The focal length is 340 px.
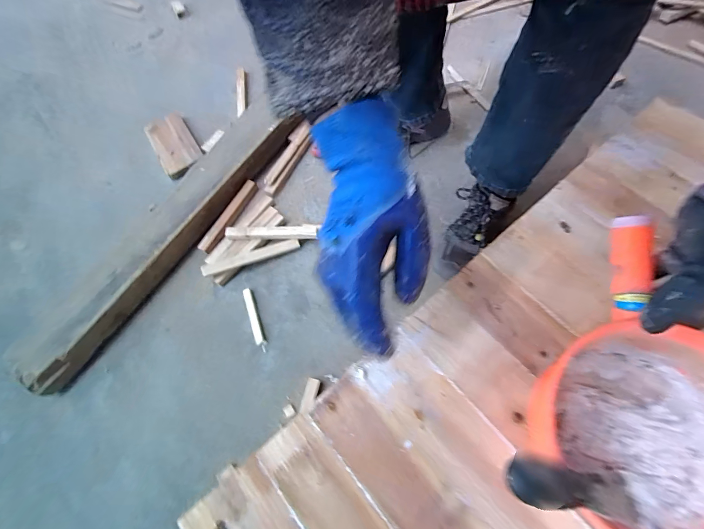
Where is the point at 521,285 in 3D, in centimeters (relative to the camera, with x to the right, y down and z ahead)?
(22.0, 2.8, 44.2)

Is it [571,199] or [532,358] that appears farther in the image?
[571,199]

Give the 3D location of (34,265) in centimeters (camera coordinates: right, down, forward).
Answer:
(-66.1, 0.3, 71.0)

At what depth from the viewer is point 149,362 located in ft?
1.991

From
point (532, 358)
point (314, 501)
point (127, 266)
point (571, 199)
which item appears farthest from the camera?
point (127, 266)

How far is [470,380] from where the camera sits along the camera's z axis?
1.315ft

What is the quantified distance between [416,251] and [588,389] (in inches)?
9.42

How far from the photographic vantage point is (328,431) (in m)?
0.393

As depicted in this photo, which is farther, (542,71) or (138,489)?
(138,489)

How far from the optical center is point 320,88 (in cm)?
22.8

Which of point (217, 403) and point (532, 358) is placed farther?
point (217, 403)

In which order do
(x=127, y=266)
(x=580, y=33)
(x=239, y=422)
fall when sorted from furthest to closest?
(x=127, y=266), (x=239, y=422), (x=580, y=33)

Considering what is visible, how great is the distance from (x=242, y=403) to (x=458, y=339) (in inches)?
14.61

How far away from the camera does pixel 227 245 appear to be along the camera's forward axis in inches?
26.35

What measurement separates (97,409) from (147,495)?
6.93 inches

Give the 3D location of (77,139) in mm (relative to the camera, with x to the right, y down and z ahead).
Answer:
(-667, -301, 837)

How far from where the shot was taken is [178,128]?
0.817m

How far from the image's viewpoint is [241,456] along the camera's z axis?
521mm

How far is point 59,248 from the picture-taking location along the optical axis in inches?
28.62

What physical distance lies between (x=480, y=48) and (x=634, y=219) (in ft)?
2.571

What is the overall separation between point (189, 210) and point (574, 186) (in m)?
0.650

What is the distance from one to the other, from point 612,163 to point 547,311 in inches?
9.99

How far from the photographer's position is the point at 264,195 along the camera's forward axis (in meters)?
0.720
